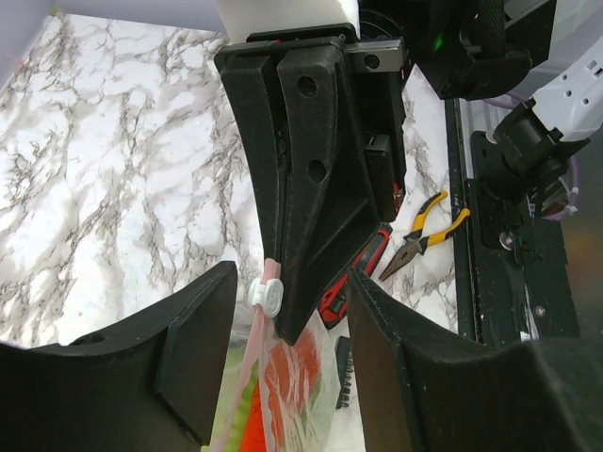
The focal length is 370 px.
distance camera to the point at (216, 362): 0.11 m.
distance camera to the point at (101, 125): 0.56 m.
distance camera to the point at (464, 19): 0.21 m.
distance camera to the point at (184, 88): 0.60 m.
